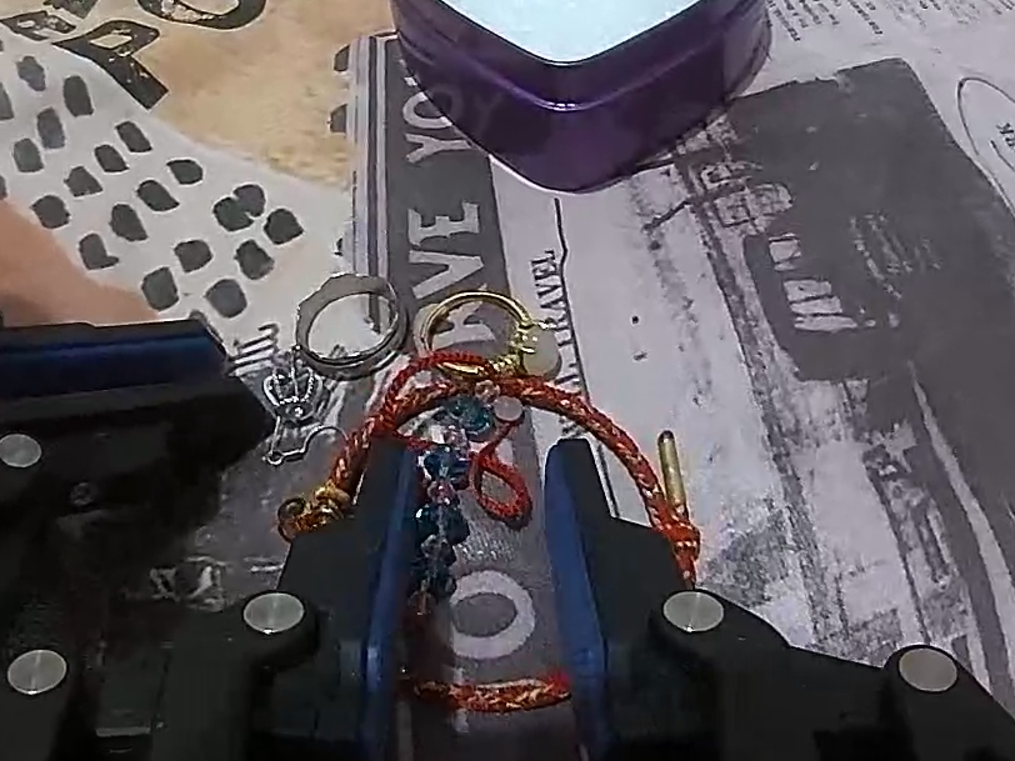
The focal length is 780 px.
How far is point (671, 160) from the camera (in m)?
0.168
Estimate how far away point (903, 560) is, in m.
0.101
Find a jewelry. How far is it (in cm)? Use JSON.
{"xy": [343, 366], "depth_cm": 14.3}
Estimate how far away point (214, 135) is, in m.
0.187
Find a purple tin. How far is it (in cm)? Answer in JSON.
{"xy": [571, 124], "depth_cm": 15.5}
